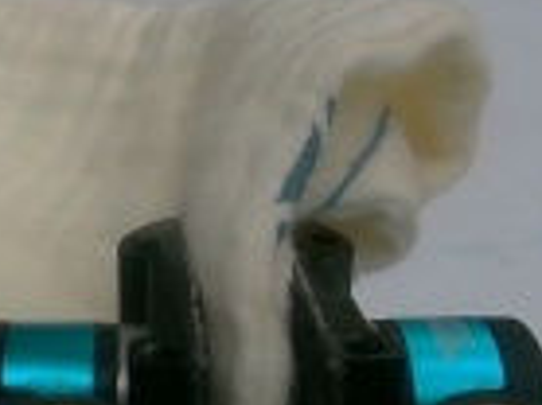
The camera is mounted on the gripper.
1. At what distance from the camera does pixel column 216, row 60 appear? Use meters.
0.130 meters
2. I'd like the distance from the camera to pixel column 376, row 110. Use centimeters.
11.1 centimeters
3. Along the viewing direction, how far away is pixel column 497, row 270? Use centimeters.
25.5 centimeters
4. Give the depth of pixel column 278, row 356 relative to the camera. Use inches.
3.5 inches
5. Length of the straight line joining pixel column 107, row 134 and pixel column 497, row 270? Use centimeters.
15.5 centimeters
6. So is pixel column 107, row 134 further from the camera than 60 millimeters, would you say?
Yes
